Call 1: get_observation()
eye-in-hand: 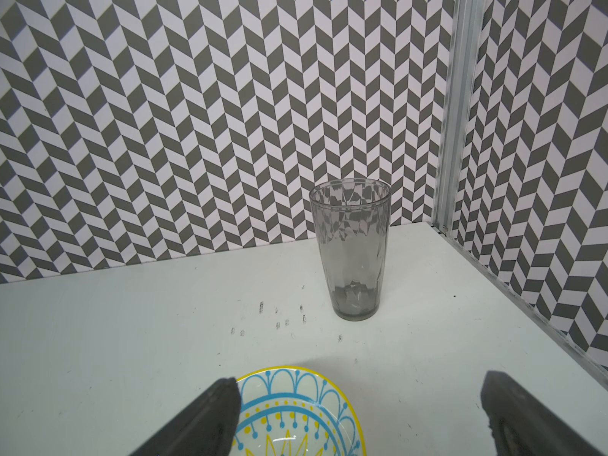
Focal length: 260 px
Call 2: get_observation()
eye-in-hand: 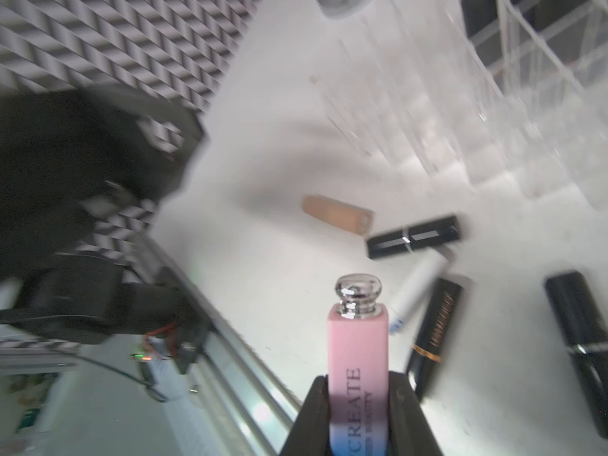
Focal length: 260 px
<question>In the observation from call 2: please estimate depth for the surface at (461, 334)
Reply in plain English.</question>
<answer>About 6.1 inches.</answer>
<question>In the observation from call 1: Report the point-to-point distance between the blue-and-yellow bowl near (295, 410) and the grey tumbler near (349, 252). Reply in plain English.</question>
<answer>Around 5.1 inches.</answer>
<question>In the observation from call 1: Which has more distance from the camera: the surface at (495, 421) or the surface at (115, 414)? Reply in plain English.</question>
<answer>Farther: the surface at (115, 414)</answer>
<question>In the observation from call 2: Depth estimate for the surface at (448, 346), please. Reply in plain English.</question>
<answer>Depth: 6.2 inches.</answer>
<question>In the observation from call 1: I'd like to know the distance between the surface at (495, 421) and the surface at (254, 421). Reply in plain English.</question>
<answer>Close to 6.7 inches.</answer>
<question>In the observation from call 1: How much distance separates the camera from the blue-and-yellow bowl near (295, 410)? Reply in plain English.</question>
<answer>7.4 inches, roughly.</answer>
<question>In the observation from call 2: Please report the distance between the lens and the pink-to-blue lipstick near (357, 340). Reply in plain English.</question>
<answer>The pink-to-blue lipstick near (357, 340) sits about 2.9 inches away.</answer>
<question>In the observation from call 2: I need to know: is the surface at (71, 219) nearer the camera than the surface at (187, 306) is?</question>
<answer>yes</answer>
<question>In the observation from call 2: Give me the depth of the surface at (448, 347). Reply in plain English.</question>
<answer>Looks like 6.2 inches.</answer>
